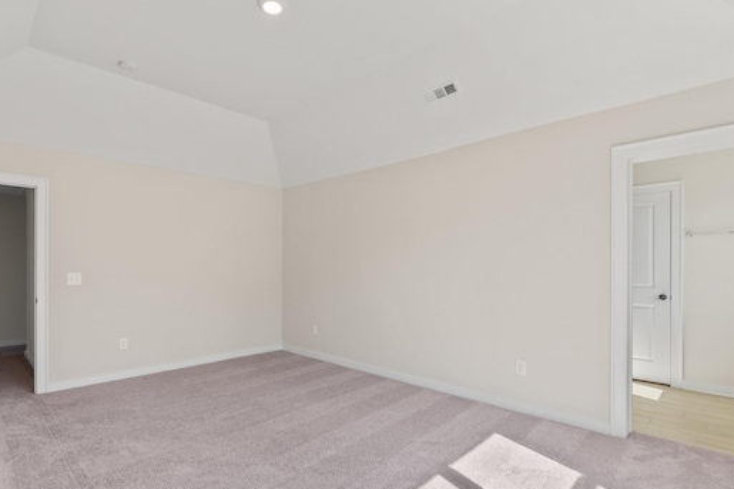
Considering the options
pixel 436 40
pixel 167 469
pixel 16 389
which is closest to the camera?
pixel 167 469

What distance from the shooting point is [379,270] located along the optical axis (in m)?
4.66

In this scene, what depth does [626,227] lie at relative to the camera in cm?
305

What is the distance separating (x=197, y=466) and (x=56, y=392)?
2.38 metres

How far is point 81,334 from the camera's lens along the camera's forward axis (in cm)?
397

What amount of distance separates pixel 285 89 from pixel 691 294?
15.1ft

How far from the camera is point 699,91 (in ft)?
9.13

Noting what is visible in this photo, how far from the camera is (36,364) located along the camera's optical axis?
362 centimetres

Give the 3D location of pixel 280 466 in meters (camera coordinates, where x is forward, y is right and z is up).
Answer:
(2.44, -0.55, -1.41)

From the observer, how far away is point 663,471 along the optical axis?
2.51 m

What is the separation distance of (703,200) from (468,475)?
379cm

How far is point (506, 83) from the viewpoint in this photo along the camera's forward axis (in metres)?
3.24

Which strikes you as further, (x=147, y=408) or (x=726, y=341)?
(x=726, y=341)

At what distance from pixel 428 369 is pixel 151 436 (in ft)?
8.55

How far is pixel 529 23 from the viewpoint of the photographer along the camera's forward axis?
2794mm

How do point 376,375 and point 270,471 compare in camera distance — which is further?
point 376,375

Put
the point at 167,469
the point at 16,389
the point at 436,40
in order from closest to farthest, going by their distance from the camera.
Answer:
the point at 167,469 → the point at 436,40 → the point at 16,389

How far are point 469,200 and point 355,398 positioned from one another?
219 cm

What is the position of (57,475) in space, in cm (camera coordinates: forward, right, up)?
(222, -185, -138)

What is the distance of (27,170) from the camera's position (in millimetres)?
3686

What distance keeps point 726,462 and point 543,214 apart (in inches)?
78.8

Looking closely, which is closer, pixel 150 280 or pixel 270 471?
pixel 270 471

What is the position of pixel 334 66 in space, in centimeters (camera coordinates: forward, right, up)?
(344, -29, 153)
